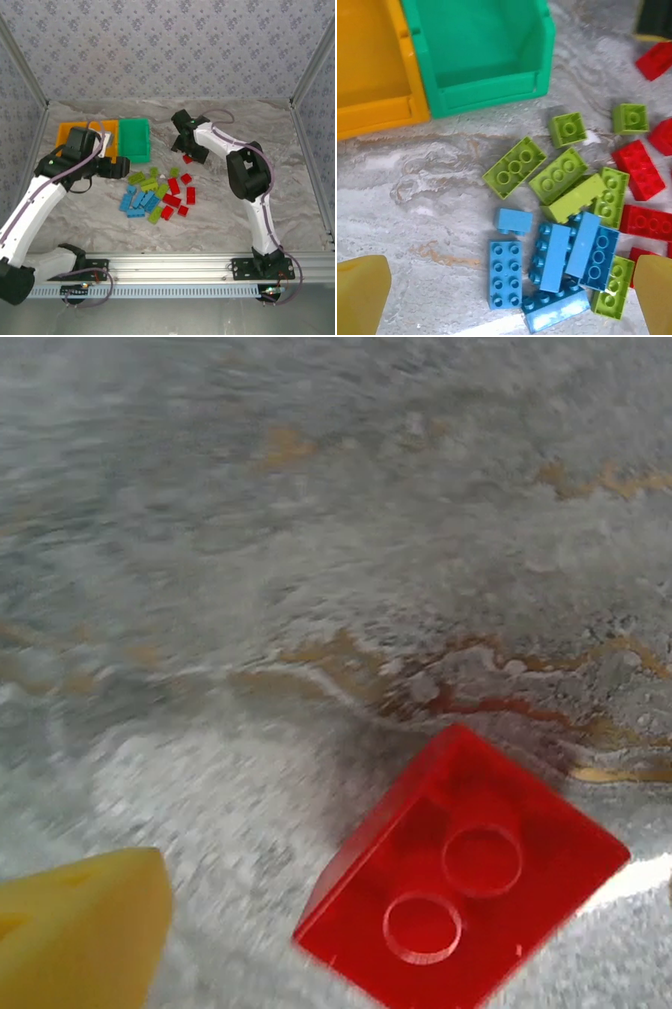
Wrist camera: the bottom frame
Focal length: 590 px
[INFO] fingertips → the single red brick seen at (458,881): 0.7 centimeters
